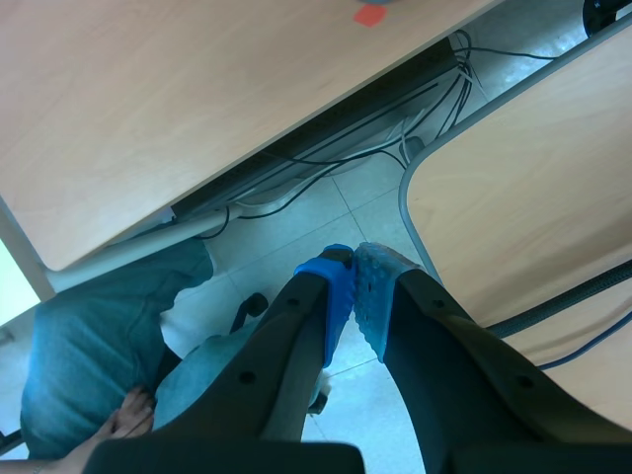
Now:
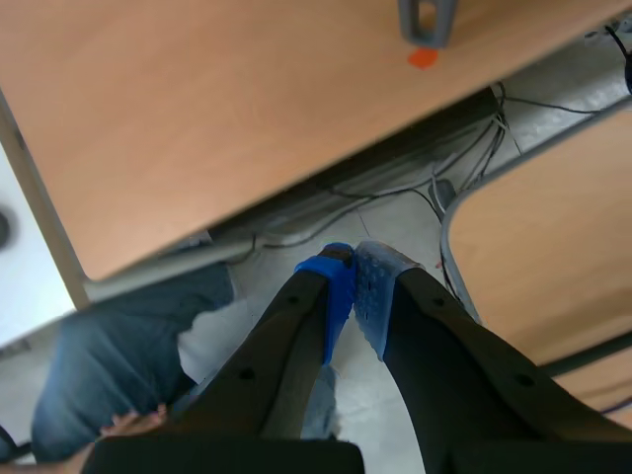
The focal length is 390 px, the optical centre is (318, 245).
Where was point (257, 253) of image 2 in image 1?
[232, 225]
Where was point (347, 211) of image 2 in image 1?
[319, 176]
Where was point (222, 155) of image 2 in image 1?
[172, 133]
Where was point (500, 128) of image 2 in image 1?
[466, 81]
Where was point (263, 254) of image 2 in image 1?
[238, 225]
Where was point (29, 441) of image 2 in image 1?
[19, 431]
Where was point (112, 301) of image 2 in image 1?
[86, 287]
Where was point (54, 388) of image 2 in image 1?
[38, 378]
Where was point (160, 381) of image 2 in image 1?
[145, 361]
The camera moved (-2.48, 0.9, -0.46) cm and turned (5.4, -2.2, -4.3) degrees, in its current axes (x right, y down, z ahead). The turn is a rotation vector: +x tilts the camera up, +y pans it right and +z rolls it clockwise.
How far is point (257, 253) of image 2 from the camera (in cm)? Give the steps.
Match in image 1: (232, 225)
Lens distortion: small
With the camera's turn undone = (232, 225) rotated by (-5.4, 2.2, 4.3) degrees = (248, 256)
Shift in x = 248 - 257 = -9 px, too small to triangulate
Depth ≈ 123.5 cm
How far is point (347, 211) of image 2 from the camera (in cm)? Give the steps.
Match in image 1: (319, 176)
Lens distortion: small
With the camera's turn undone = (319, 176) rotated by (-5.4, 2.2, 4.3) degrees = (338, 214)
Shift in x = 338 - 347 = -9 px, too small to triangulate
Depth ≈ 114.0 cm
